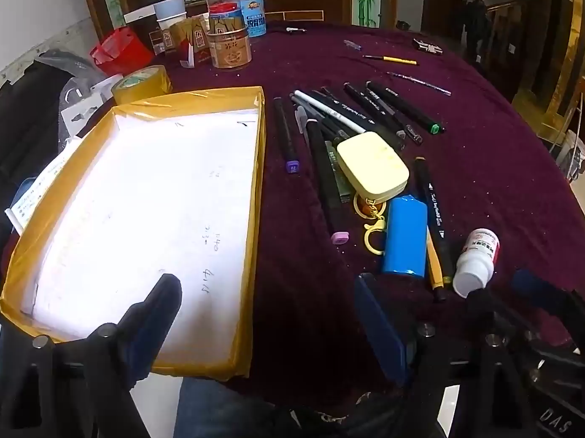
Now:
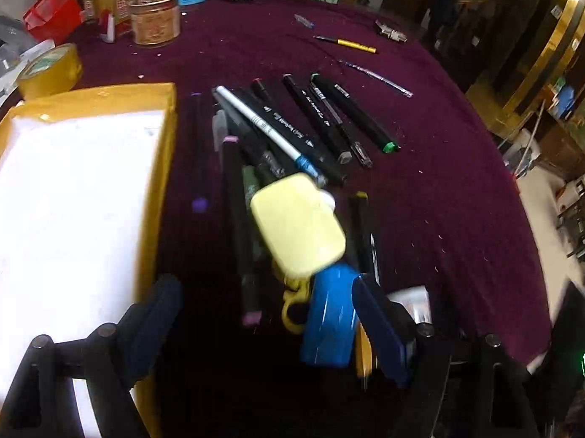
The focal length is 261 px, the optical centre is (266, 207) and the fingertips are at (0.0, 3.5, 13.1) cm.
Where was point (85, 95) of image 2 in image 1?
[183, 97]
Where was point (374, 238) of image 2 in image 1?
[432, 186]
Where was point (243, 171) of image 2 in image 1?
[325, 143]
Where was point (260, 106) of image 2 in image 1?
[330, 101]
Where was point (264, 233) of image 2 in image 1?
[347, 170]
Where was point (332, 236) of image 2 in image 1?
[400, 168]
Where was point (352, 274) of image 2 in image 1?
[419, 201]
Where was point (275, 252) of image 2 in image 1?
[357, 181]
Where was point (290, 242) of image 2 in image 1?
[368, 172]
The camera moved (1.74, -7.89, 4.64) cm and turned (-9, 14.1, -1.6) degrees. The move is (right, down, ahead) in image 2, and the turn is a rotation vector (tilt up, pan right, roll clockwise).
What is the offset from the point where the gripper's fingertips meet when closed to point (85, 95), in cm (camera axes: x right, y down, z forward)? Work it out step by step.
Match in image 1: (183, 97)
Lens distortion: too large to triangulate
Estimated depth: about 20.6 cm
Right of the camera: about -19.0 cm
Down from the camera: about -11.8 cm
Offset = (right, down, depth) - fingertips = (-19.0, -11.8, 20.6) - (0.0, 3.5, 13.1) = (-19.0, -15.3, 7.5) cm
Between the fingers? no
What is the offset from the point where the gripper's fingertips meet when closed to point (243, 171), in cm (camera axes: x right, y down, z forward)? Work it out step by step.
Match in image 1: (325, 143)
Lens distortion: small
Without the rotation = (325, 143) rotated by (9, -14.1, 1.6) degrees = (263, 100)
Disparity in y = 100 - 171 = -71 px
Pixels from centre = 100 - 207 = -107 px
Depth = (focal length * move down - pixels from centre * move ahead) / disparity = (261 * (-7.89) - (-107) * 4.64) / (-71) = (-2059.29 - (-496.48)) / (-71) = -1562.81 / (-71) = 22.0 cm
Right of the camera = (x - centre x) * depth / focal length = (243 - 266) * 22.0 / 261 = -1.9 cm
Down from the camera = (y - centre y) * depth / focal length = (171 - 207) * 22.0 / 261 = -3.0 cm
Offset = (right, down, depth) - fingertips = (-1.9, -3.0, 22.0) - (0.0, 3.5, 13.1) = (-1.9, -6.5, 8.9) cm
Between the fingers? no
